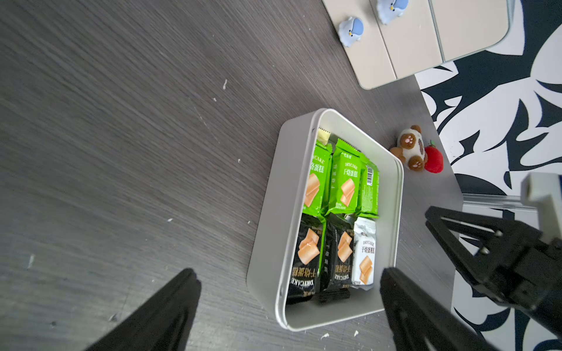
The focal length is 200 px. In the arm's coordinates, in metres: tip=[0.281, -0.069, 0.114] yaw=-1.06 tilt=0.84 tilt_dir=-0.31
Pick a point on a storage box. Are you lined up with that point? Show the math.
Storage box: at (268, 277)
Spot straight below the gripper: (211, 238)
Error right in the image: about 0.034 m
Error up in the image: about -0.028 m
Image right, in the arm's axes = (cos(yaw), sin(yaw)) = (cos(-1.06), sin(-1.06)) = (0.489, -0.872)
Image up, in the arm's axes = (-sin(yaw), cos(yaw)) = (0.872, 0.489)
Move = error right * image right + error up * image up = 0.034 * (0.489, -0.872) + (-0.028) * (0.872, 0.489) = (-0.008, -0.043) m
Goal = tip + move = (0.281, -0.069) + (-0.008, -0.043) = (0.273, -0.112) m
Distance to move = sqrt((-0.008)^2 + (-0.043)^2) = 0.044 m
Lined up (within 0.02 m)? 0.044 >= 0.02, so no
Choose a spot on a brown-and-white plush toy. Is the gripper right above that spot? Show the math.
Brown-and-white plush toy: at (408, 151)
Spot straight below the gripper: (211, 238)
Error right in the image: about 0.357 m
Error up in the image: about 0.101 m
Image right, in the arm's axes = (cos(yaw), sin(yaw)) = (cos(-1.06), sin(-1.06)) = (0.489, -0.872)
Image up, in the arm's axes = (-sin(yaw), cos(yaw)) = (0.872, 0.489)
Move = error right * image right + error up * image up = 0.357 * (0.489, -0.872) + 0.101 * (0.872, 0.489) = (0.263, -0.262) m
Goal = tip + move = (0.281, -0.069) + (0.263, -0.262) = (0.544, -0.331) m
Distance to move = sqrt(0.263^2 + (-0.262)^2) = 0.371 m
Lined up (within 0.02 m)? 0.371 >= 0.02, so no
